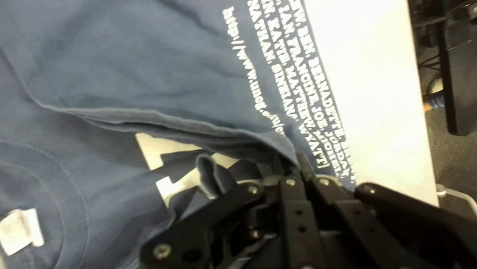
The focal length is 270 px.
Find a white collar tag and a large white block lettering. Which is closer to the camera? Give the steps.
White collar tag: at (17, 232), depth ≈ 23.8 cm
Large white block lettering: at (173, 187), depth ≈ 28.4 cm
Compare the depths: 23.8 < 28.4
Closer to the camera: white collar tag
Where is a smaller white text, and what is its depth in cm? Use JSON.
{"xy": [268, 56], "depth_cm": 29.7}
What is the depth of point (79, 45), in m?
0.242
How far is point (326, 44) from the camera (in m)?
0.321
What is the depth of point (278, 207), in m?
0.113
